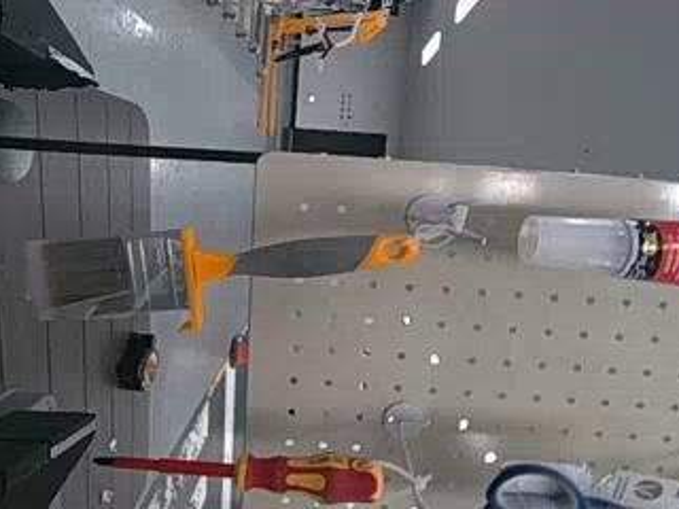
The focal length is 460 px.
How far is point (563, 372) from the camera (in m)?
0.376
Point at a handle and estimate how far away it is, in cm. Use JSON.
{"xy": [336, 478], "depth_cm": 30.6}
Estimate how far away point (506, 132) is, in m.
3.264
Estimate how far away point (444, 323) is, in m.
0.370
